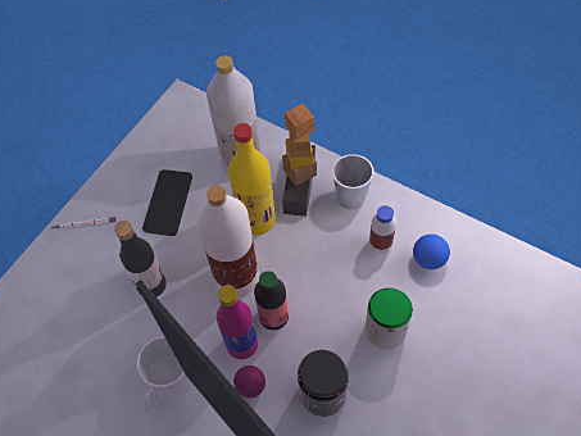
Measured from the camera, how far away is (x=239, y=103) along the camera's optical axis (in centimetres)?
126.9

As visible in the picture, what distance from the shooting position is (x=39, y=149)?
2389 millimetres

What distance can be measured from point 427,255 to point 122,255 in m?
0.555

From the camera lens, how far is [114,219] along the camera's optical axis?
55.95 inches

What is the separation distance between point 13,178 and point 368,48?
53.32 inches

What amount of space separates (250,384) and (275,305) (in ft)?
0.462

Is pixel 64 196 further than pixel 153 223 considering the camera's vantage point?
Yes

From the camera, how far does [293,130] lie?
1265mm

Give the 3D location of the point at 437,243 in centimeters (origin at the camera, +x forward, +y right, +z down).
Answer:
(130.4, 26.8, 4.6)

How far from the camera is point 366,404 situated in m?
1.226

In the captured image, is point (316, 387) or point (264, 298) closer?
point (316, 387)

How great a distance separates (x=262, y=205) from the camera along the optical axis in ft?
4.299

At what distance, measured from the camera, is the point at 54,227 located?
142.0 centimetres

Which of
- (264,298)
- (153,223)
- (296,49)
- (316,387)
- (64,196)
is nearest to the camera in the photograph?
(316,387)

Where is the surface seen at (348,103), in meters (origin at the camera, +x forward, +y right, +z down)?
(2.430, 0.197, -0.398)

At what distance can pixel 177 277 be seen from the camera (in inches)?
53.53

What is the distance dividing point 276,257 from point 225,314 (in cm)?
27.1
